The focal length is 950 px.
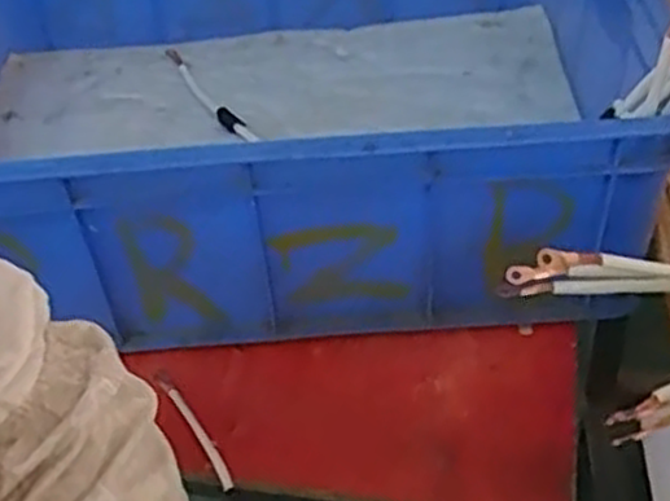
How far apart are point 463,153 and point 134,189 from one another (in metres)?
0.214

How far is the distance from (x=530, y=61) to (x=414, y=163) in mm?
380

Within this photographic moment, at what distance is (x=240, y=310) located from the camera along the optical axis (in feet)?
2.364

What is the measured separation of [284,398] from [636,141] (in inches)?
12.18

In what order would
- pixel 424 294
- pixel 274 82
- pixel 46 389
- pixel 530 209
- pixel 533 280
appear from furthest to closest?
pixel 274 82 → pixel 424 294 → pixel 530 209 → pixel 533 280 → pixel 46 389

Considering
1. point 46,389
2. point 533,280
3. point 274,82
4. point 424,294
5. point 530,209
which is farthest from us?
point 274,82

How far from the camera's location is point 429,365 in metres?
0.711

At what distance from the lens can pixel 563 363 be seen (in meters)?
0.703

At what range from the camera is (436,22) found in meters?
0.971

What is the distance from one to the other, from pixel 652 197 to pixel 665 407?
0.485ft

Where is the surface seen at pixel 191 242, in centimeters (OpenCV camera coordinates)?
(-10.1, -0.6, 67.2)

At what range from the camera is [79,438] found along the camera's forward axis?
0.393m

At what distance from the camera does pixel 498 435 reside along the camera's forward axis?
0.669 meters

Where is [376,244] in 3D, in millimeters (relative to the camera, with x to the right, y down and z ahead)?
(30, -5, 688)

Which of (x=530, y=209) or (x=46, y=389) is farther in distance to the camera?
(x=530, y=209)

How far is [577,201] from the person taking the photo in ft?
2.108

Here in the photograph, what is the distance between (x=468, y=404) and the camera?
688 mm

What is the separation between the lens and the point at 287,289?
0.710 m

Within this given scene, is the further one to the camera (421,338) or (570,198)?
(421,338)

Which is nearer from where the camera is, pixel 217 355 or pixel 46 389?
pixel 46 389

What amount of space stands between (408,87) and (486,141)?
1.204 ft

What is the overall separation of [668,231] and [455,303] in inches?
7.11

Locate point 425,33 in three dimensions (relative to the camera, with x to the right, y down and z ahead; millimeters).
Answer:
(94, -225, 971)
